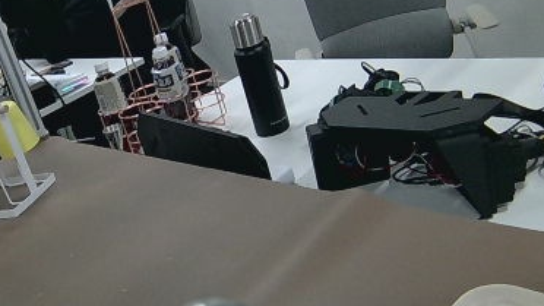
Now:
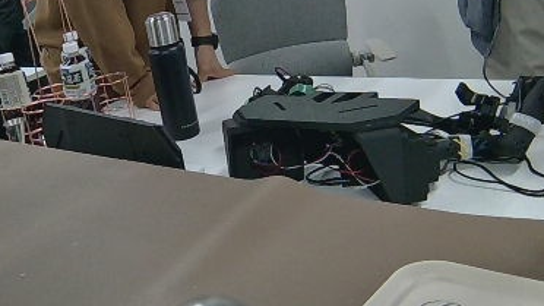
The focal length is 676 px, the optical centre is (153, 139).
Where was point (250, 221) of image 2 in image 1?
[329, 238]
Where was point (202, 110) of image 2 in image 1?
[292, 103]
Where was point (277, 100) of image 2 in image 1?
[360, 102]
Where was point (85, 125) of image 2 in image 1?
[177, 133]
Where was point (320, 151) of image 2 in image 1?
[406, 152]
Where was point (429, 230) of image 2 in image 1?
[500, 249]
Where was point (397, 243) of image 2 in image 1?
[468, 263]
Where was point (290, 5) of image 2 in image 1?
out of view
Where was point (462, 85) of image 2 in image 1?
out of view
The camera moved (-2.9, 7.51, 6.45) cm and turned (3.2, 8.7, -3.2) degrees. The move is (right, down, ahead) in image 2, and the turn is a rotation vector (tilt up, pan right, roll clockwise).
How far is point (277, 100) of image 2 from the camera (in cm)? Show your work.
Match in image 1: (360, 102)
Lens distortion: small
Without the rotation = (360, 102) rotated by (-3.2, -8.7, 3.2) degrees = (252, 149)
Shift in y = 149 - 100 = 49 px
Pixels from centre = 149 - 139 = 10 px
Depth = (focal length × move down - pixels from centre × move ahead) / shift = (676 × 7.51 - 10 × 6.45) / 49 = (5076.76 - 64.5) / 49 = 5012.26 / 49 = 102.3 cm
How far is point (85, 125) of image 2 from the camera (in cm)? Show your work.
Match in image 1: (177, 133)
Lens distortion: small
Without the rotation = (177, 133) rotated by (-3.2, -8.7, 3.2) degrees = (73, 169)
Shift in y = 169 - 125 = 44 px
Pixels from centre = 169 - 139 = 30 px
Depth = (focal length × move down - pixels from centre × move ahead) / shift = (676 × 7.51 - 30 × 6.45) / 44 = (5076.76 - 193.5) / 44 = 4883.26 / 44 = 111.0 cm
